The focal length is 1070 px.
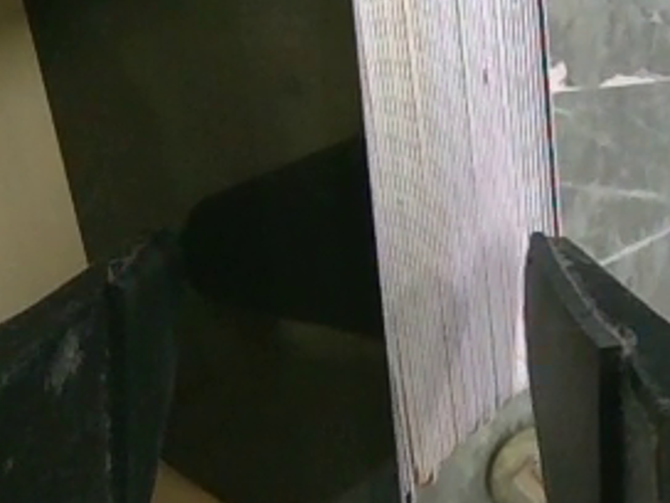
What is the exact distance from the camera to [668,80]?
296 mm

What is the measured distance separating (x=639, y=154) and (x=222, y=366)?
6.78 inches

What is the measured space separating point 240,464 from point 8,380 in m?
0.077

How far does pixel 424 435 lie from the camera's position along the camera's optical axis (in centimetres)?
15.1

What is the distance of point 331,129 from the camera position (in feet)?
0.425

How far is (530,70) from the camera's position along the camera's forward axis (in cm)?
15.4

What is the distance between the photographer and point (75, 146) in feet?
0.551

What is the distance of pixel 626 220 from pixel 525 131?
0.501 ft

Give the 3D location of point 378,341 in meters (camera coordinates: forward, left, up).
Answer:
(0.140, -0.006, -0.011)

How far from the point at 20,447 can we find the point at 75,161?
8.2cm

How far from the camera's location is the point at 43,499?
0.331ft

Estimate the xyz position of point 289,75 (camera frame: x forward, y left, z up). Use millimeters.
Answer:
(129, 5, 22)

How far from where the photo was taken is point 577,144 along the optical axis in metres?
0.274

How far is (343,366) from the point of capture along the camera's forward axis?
14.5cm

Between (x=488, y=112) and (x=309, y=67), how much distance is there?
3.2 cm

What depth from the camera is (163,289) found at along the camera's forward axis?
0.150 m

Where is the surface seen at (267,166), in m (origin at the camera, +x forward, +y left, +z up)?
(0.138, 0.009, 0.011)

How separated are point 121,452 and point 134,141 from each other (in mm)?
48
